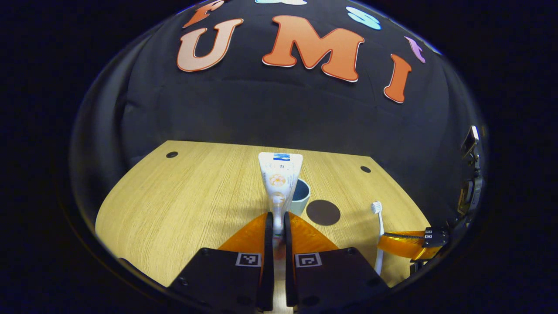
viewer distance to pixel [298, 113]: 54.1 centimeters.
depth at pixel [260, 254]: 6.8 centimeters.
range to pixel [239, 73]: 41.9 centimeters.
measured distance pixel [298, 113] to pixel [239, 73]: 30.6 centimeters.
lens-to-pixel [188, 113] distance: 50.7 centimeters.
